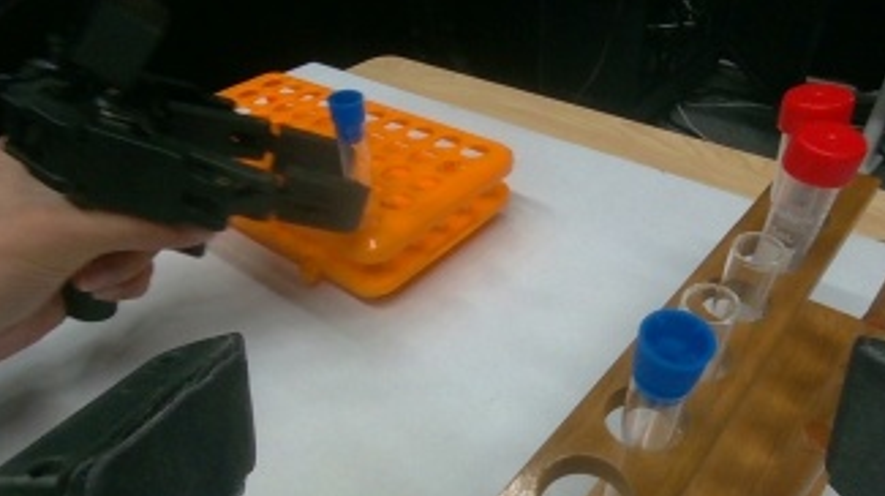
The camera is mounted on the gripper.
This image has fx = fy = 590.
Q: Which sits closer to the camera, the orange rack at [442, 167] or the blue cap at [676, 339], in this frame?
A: The blue cap, by the look of it.
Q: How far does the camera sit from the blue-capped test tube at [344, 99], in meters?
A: It's about 0.27 meters away.
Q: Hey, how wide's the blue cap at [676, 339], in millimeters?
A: Around 16 millimeters across.
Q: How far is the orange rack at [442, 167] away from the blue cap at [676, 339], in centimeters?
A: 25 centimeters
